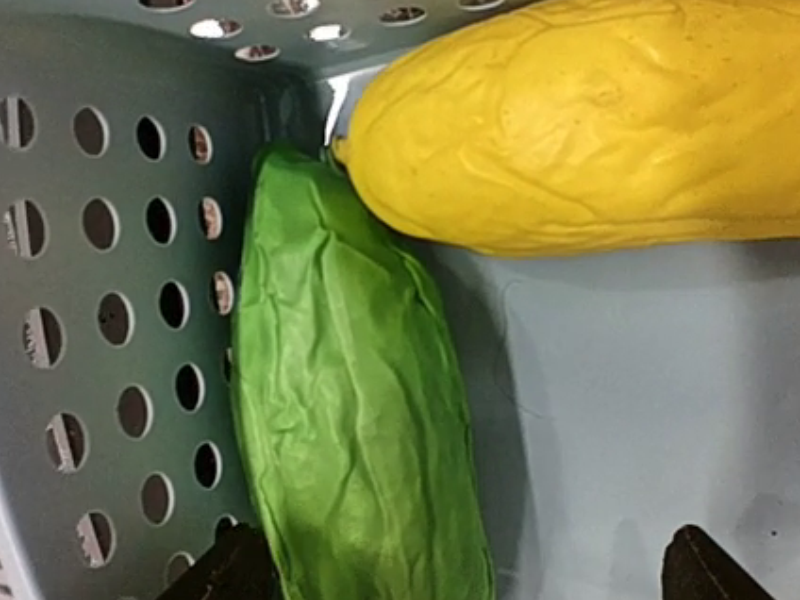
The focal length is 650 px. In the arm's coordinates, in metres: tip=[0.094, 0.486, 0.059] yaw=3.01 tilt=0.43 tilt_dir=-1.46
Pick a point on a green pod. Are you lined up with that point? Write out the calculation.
Green pod: pixel (346, 389)
Where the gripper would land: (476, 527)
Error right in the picture ≈ -0.020 m
Error up in the picture ≈ 0.028 m
Picture right, in the arm's axes = (cos(yaw), sin(yaw)) = (cos(3.01), sin(3.01)) = (-0.991, 0.131)
Picture up, in the arm's axes = (-sin(yaw), cos(yaw)) = (-0.131, -0.991)
Move = error right × picture right + error up × picture up = -0.020 × (-0.991, 0.131) + 0.028 × (-0.131, -0.991) = (0.016, -0.030) m
New position = tip + move = (0.094, 0.486) + (0.016, -0.030) = (0.110, 0.456) m
Length of the move = √(0.016² + (-0.030)²) = 0.034 m
Lined up (within 0.02 m)? 0.034 ≥ 0.02, so no
